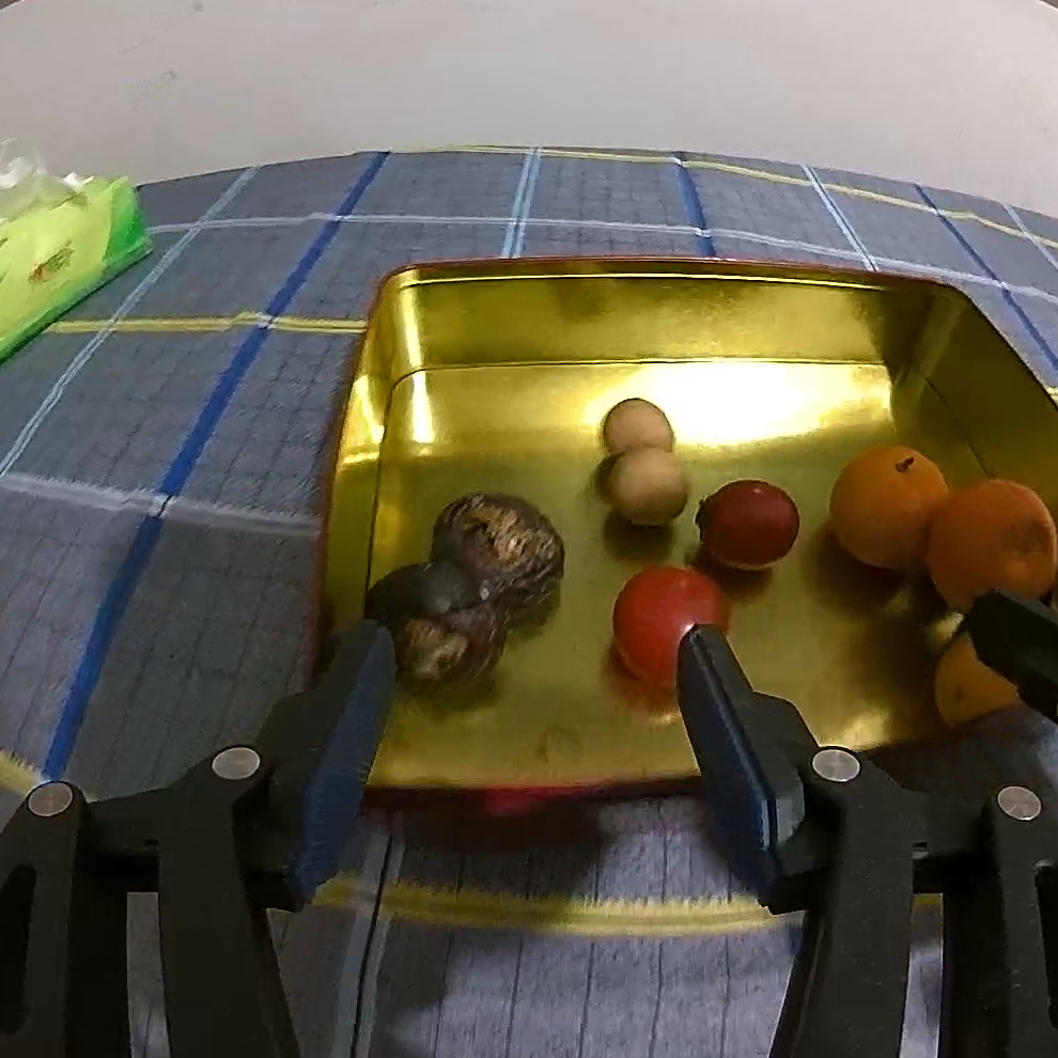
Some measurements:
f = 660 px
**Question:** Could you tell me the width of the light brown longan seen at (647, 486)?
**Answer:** approximately 25 mm

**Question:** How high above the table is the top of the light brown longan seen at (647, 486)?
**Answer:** approximately 20 mm

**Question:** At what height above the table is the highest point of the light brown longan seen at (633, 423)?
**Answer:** approximately 18 mm

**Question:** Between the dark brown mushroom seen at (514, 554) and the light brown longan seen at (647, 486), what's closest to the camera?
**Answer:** the dark brown mushroom

